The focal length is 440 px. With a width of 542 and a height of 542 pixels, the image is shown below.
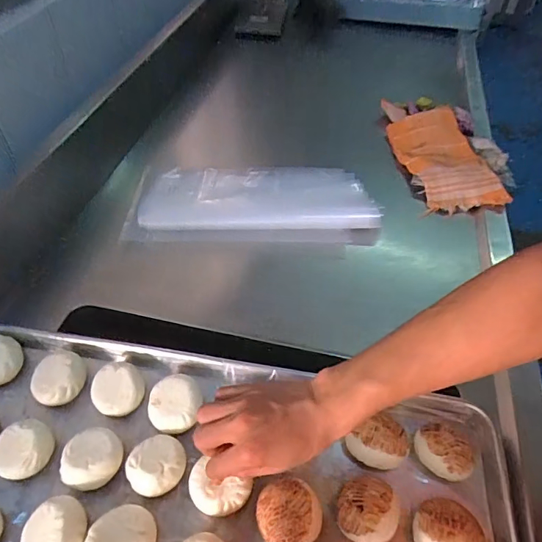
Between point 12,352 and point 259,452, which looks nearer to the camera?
point 259,452

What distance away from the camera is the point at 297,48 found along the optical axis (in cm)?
133.1

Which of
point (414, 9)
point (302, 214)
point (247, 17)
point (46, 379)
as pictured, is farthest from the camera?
point (414, 9)

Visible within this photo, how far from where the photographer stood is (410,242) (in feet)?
2.319

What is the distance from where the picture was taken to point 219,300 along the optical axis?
0.595m

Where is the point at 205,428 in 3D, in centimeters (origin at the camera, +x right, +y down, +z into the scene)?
(-5.7, 13.7, 38.5)

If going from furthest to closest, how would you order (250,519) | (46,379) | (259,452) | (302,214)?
(302,214), (46,379), (250,519), (259,452)

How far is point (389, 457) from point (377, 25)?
1.316 metres

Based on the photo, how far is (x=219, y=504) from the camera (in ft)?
1.351

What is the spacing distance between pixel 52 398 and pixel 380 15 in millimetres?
1373

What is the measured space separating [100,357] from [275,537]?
0.281m

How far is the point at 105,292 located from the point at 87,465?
0.243 meters

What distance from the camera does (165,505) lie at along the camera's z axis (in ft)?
1.413

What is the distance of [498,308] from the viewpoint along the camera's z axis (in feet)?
1.187

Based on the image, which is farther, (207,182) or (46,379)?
(207,182)

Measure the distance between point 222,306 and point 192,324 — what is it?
4.5 centimetres

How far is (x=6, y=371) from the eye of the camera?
493 mm

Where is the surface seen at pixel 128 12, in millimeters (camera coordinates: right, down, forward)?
(-319, -576, 989)

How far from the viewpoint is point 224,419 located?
37.9cm

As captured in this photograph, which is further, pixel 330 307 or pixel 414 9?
pixel 414 9

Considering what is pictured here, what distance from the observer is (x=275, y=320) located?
579 mm

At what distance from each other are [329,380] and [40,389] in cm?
31.5

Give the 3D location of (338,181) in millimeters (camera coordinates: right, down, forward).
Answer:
(113, -151, 748)
